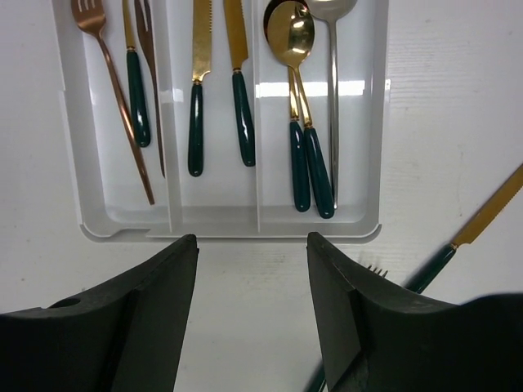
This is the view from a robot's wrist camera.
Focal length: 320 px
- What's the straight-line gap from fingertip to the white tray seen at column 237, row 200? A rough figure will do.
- around 0.16 m
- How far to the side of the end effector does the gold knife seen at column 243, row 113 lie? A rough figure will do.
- left 0.01 m
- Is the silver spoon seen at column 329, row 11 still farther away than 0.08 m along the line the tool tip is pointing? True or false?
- true
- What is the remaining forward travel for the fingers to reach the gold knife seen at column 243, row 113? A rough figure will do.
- around 0.16 m
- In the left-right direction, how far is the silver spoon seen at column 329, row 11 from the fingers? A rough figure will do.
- right 0.06 m
